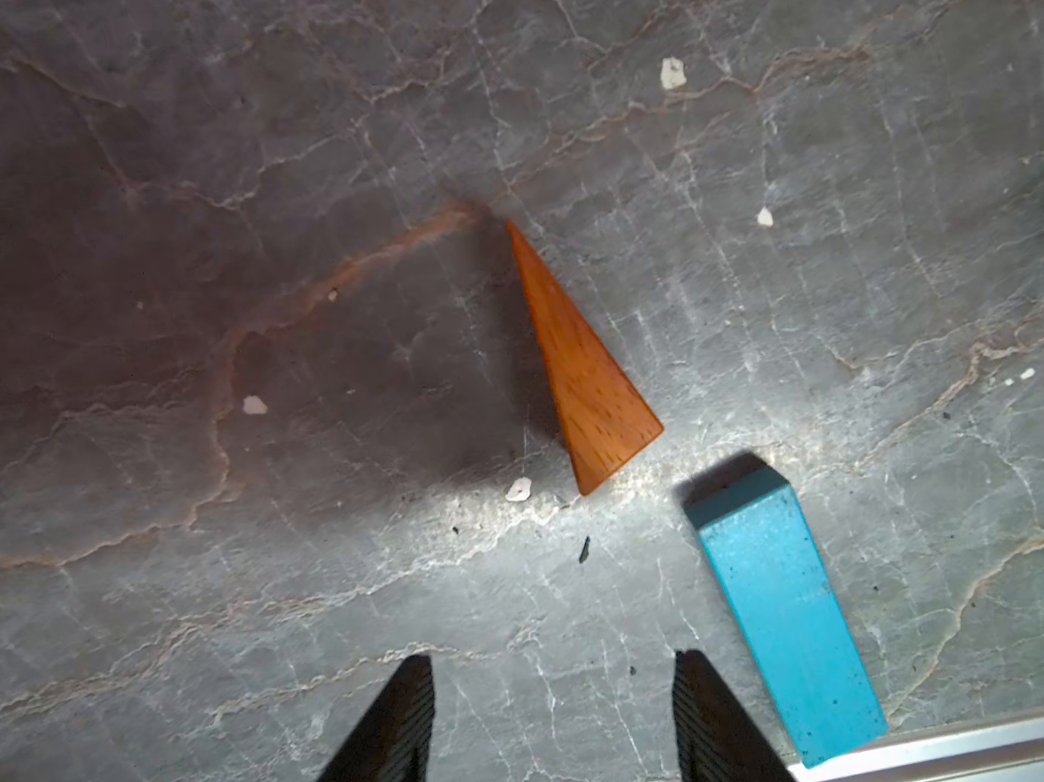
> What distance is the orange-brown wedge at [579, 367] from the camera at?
11.7 cm
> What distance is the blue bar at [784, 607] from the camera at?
15.0 cm
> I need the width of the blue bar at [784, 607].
2.9 cm
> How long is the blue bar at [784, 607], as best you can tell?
9.7 cm
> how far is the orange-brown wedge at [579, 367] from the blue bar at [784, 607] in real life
9.6 cm
